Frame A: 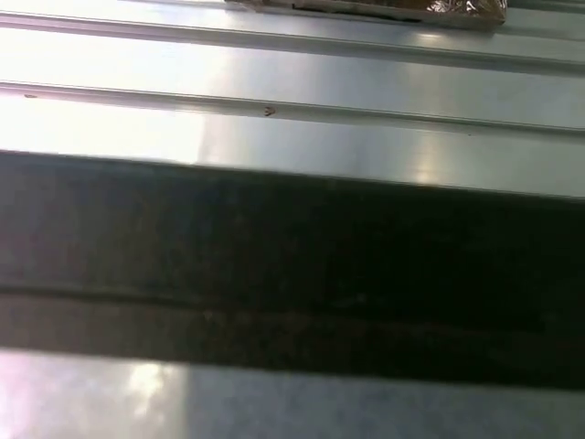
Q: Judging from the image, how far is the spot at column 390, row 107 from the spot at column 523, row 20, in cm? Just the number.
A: 9.3
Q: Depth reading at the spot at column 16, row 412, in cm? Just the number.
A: 16.2
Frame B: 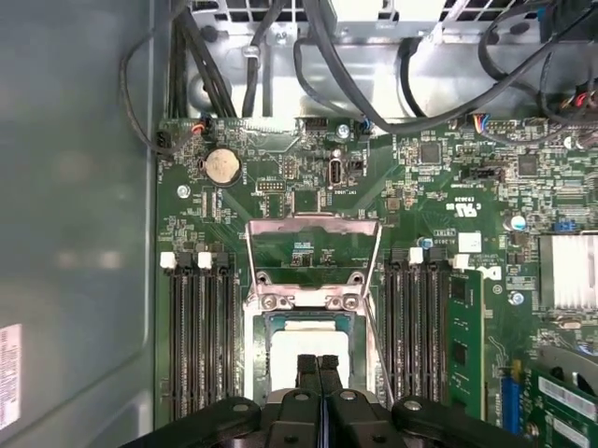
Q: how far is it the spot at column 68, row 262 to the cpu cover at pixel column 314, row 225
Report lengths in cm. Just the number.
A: 12.4
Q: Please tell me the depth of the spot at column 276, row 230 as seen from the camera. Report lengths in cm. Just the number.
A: 21.4
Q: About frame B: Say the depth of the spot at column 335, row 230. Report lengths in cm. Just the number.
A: 21.5
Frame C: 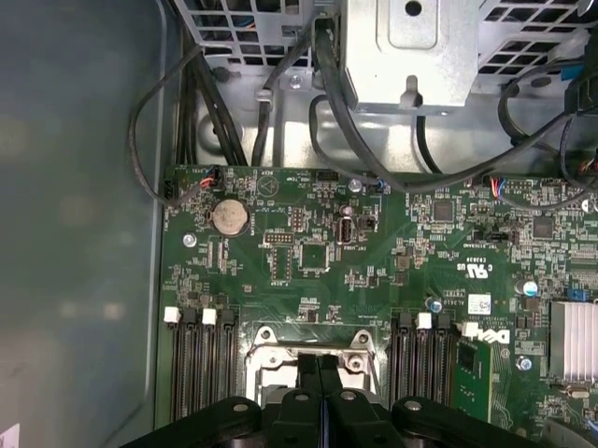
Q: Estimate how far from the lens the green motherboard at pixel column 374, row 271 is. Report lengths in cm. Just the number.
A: 21.3
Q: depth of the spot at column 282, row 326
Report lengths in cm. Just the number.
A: 21.3
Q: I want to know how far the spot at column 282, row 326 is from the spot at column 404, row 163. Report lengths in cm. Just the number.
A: 12.3
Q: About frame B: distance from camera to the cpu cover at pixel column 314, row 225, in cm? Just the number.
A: 21.6
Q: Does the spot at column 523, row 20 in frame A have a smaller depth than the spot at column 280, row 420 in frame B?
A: no
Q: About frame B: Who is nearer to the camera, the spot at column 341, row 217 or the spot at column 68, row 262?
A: spot at column 68, row 262
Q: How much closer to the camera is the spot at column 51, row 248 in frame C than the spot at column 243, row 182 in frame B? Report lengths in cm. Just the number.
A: 9.5
